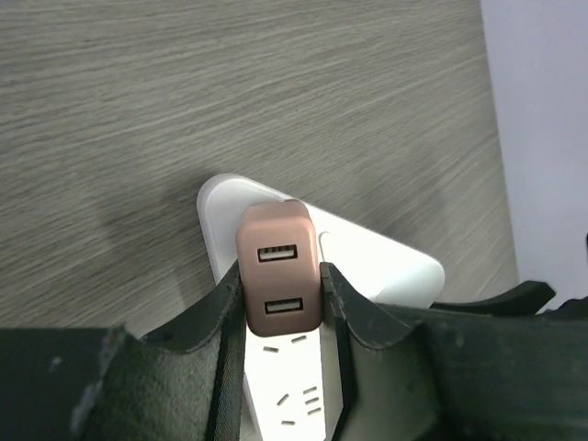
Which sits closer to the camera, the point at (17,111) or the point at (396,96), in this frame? the point at (17,111)
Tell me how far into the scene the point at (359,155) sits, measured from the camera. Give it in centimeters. 25.3 centimeters
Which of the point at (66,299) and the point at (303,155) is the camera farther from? the point at (303,155)
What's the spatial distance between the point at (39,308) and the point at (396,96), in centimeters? 26.0 centimeters
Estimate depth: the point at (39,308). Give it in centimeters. 13.8 centimeters
